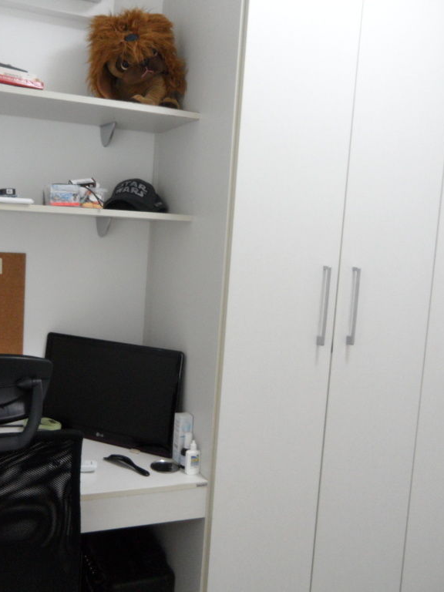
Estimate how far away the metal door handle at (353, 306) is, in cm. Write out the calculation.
Endpoints: (357, 267), (350, 346)
Actual span ~ 22.4 cm
Apparent span = sqrt((357 - 350)**2 + (346 - 267)**2) = 79 px
Focal length ~ 550 px
Depth = focal length * actual span / apparent span = 550 * 22.4 / 79 = 155.9 cm
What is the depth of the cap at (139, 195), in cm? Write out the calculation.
Endpoints: (104, 202), (167, 206)
Actual span ~ 19.9 cm
Apparent span = sqrt((167 - 104)**2 + (206 - 202)**2) = 63 px
Depth = focal length * actual span / apparent span = 550 * 19.9 / 63 = 173.7 cm
